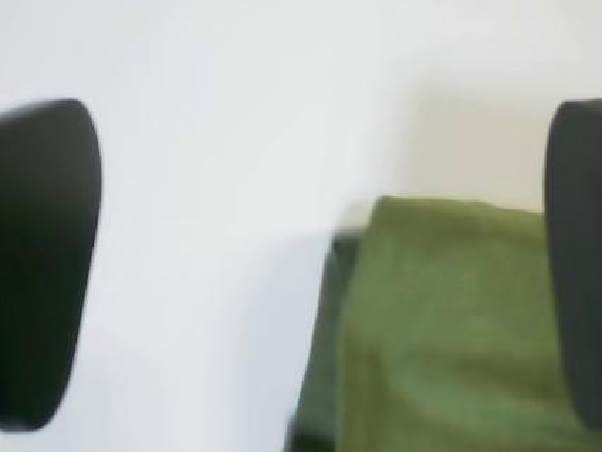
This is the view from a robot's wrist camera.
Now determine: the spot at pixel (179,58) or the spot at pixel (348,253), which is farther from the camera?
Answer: spot at pixel (179,58)
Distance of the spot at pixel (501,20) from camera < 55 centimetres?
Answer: yes
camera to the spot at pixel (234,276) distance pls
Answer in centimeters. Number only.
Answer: 25.8
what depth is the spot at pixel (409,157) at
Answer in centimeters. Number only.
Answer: 25.8
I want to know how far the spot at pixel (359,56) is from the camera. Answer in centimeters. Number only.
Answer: 27.3
